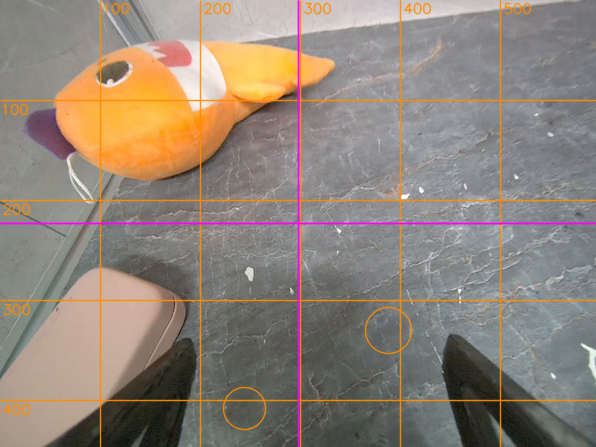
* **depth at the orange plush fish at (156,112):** 18.3 cm
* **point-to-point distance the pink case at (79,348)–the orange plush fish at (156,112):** 14.3 cm
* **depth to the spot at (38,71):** 29.5 cm
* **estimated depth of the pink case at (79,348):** 15.4 cm
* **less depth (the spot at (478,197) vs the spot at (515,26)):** the spot at (478,197)
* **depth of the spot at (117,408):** 7.2 cm
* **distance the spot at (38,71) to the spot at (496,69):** 49.3 cm
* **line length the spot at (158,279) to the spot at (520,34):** 43.6 cm
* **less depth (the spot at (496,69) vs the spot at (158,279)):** the spot at (158,279)
